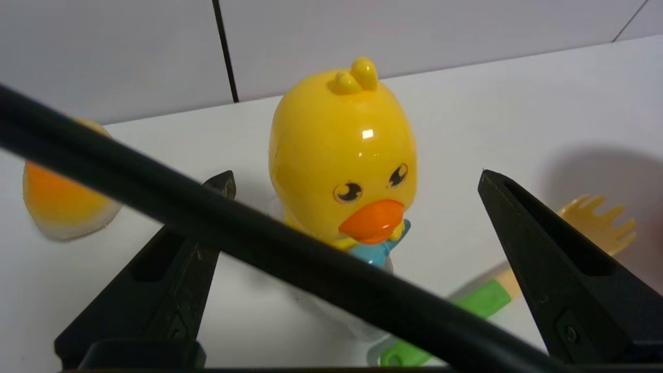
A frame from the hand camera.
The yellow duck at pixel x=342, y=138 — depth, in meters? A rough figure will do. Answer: 0.09 m, roughly.
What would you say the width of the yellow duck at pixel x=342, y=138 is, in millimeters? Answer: Maybe 48 mm.
